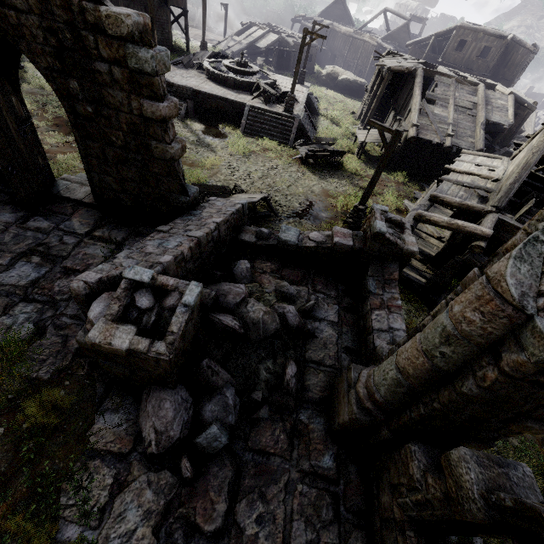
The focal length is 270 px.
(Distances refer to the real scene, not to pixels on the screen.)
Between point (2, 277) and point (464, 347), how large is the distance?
926 cm

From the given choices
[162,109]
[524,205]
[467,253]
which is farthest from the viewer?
[524,205]

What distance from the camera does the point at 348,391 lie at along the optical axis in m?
5.20

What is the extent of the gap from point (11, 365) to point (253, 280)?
5.47 metres

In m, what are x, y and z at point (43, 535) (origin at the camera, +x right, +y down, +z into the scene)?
(-3.26, 3.77, 3.89)

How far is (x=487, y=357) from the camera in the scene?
301cm

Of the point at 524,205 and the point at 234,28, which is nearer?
the point at 524,205

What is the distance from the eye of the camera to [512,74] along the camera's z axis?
2717 cm

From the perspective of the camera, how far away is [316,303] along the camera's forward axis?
7832mm

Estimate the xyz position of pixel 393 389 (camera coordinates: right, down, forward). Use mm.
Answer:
(1880, 1828, 4223)

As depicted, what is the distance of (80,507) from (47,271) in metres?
5.22

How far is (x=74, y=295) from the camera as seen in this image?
17.1 feet

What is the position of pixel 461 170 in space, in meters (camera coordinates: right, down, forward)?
(9.89, -5.31, 14.23)

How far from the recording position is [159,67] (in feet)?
19.5

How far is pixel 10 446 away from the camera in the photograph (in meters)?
4.41

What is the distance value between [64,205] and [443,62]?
36.8 meters

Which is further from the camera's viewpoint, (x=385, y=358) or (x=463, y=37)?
(x=463, y=37)

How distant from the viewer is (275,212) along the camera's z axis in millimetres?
13461

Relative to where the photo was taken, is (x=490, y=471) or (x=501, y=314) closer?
(x=501, y=314)

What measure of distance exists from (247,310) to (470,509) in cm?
471

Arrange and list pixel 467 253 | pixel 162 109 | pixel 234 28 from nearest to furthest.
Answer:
pixel 162 109 → pixel 467 253 → pixel 234 28

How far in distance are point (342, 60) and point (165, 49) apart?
155 ft

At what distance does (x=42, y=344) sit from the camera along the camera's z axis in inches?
221
